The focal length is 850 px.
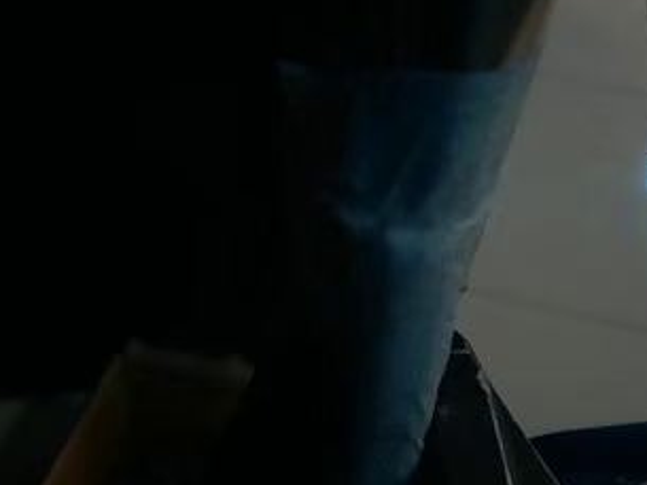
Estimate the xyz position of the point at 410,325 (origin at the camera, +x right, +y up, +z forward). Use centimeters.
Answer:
(0.7, -0.6, 6.6)

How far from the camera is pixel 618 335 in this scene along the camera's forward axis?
1.035 meters

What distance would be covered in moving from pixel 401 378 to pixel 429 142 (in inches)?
0.78

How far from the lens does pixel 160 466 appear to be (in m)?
0.810

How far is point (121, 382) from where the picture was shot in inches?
29.79

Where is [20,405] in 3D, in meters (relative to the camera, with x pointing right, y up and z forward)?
(-0.315, -0.170, 0.882)

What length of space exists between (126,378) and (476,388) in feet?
2.347

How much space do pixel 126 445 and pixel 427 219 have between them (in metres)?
0.778

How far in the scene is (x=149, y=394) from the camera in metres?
0.778

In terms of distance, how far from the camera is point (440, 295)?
6.7 centimetres

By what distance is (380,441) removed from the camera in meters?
0.072

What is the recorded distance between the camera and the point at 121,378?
2.474 ft

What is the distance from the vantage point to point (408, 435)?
0.238 ft

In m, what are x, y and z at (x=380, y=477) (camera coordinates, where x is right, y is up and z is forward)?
(0.005, -0.020, 0.074)

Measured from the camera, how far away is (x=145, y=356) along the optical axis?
2.511 ft
